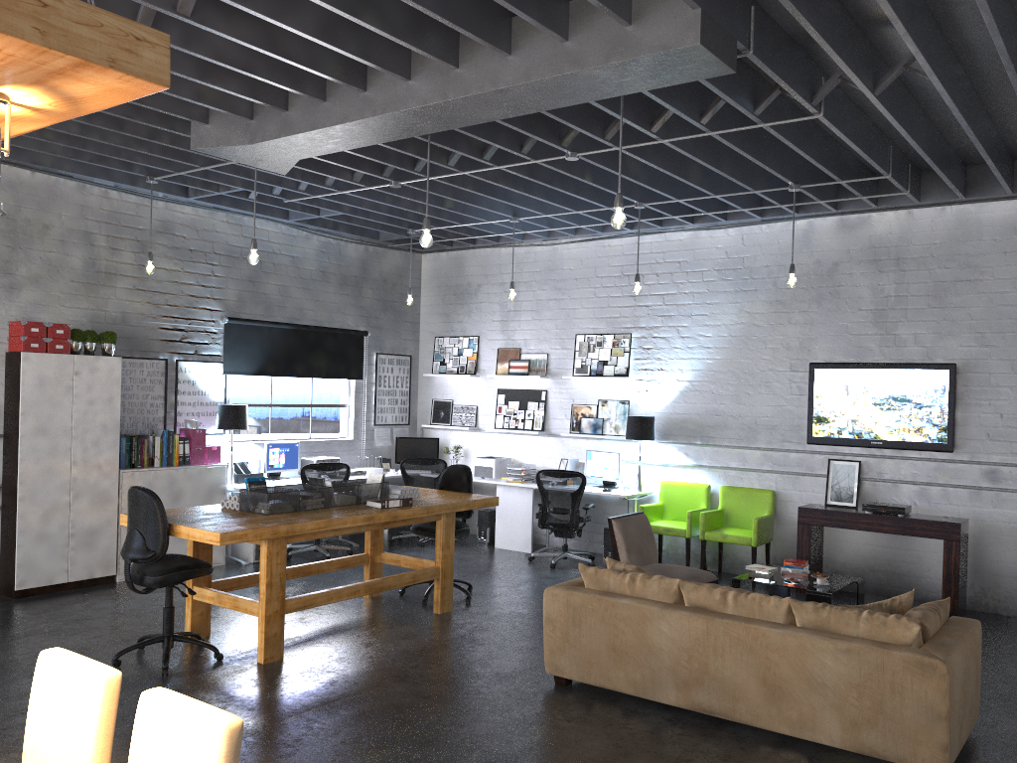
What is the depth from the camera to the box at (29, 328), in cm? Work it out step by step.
Edges: (8, 328), (46, 329)
True span across the line of sight: about 31.7 cm
Apparent span = sqrt((46 - 8)^2 + (329 - 328)^2) = 38 px
Focal length: about 880 px
Depth = focal length * true span / apparent span = 880 * 31.7 / 38 = 734.1 cm
